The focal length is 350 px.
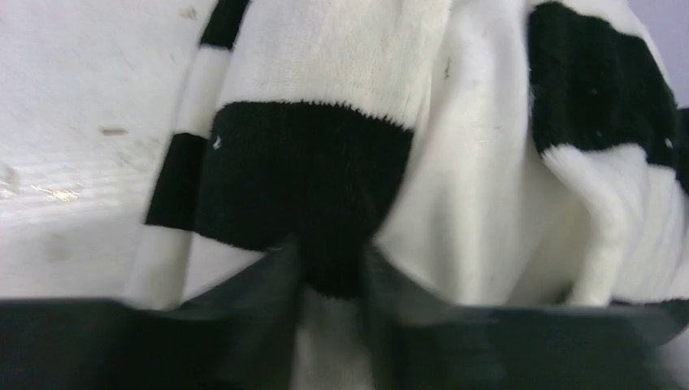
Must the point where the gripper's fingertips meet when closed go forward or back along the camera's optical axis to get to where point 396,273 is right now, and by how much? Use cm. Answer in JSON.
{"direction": "back", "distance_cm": 5.2}

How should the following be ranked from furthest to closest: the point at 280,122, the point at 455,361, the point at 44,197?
the point at 44,197 → the point at 280,122 → the point at 455,361

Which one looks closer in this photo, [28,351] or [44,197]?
[28,351]

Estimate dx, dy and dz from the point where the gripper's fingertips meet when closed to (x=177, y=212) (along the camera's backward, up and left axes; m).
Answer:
(-0.012, 0.011, 0.071)

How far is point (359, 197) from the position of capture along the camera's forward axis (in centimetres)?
13.1

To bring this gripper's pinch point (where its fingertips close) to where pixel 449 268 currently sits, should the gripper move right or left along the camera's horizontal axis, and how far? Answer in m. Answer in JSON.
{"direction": "right", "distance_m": 0.047}

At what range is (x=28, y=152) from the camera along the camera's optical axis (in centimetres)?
17.8

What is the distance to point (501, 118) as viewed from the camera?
0.14 meters

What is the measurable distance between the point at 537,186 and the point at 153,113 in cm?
21.4

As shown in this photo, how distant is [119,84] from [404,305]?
0.21 meters

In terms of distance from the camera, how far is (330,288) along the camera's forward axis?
0.425 feet

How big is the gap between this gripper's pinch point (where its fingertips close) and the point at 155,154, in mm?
134

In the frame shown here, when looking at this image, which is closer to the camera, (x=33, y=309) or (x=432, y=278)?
(x=33, y=309)

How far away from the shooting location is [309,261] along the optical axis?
129 millimetres

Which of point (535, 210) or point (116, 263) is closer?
point (535, 210)

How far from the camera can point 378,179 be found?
0.435ft

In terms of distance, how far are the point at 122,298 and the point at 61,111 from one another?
0.11m

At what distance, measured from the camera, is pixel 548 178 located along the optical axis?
147mm

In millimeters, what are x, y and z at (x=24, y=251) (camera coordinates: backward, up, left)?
(-175, -26, 160)

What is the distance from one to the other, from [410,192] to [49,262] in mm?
188

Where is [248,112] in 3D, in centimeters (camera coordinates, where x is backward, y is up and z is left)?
(-13.5, 3.4, 3.6)

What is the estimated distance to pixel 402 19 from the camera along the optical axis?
0.441ft

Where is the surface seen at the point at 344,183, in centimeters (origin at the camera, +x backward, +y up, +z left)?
(-13.1, 0.6, -0.1)

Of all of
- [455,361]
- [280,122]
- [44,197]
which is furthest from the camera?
[44,197]

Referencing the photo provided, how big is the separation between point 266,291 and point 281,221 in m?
0.05

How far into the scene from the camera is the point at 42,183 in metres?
0.18

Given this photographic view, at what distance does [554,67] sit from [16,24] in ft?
0.87
